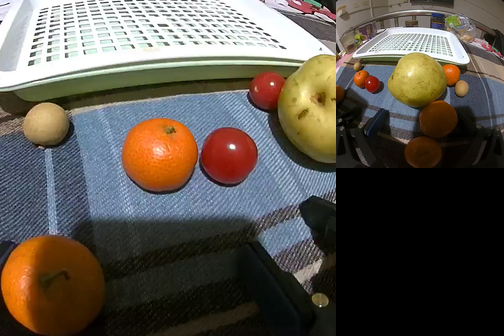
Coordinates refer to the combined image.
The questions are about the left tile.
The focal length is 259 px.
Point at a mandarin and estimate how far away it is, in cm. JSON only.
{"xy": [159, 155], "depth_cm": 11.4}
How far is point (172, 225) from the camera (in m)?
0.120
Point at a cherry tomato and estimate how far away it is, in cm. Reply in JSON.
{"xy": [229, 156], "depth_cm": 11.9}
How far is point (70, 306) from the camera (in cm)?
7.6
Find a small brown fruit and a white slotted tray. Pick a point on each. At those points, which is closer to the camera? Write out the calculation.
Small brown fruit: pixel (47, 123), depth ≈ 13.6 cm
White slotted tray: pixel (134, 27), depth ≈ 23.1 cm
Depths: 13.6 < 23.1
Closer: small brown fruit
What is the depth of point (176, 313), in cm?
9.5
